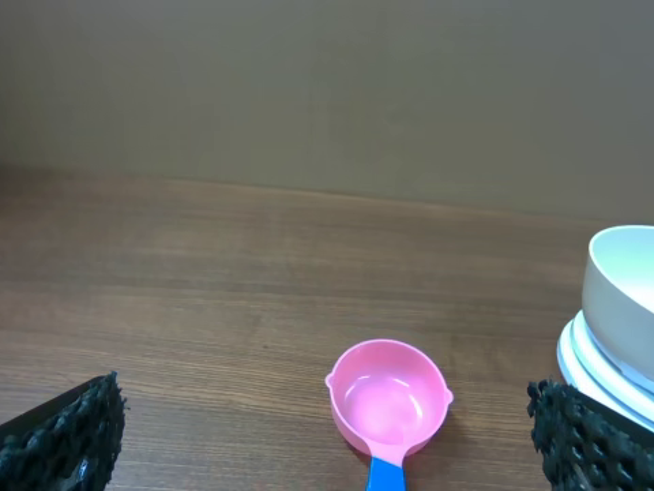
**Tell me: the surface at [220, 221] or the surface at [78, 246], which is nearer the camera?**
surface at [78, 246]

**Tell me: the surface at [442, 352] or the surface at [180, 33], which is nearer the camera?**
surface at [442, 352]

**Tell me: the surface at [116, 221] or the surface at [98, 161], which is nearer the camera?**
surface at [116, 221]

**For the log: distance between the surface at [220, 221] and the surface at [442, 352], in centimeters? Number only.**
30.2

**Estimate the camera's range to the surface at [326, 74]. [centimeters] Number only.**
55.3

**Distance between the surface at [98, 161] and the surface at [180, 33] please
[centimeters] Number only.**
22.1

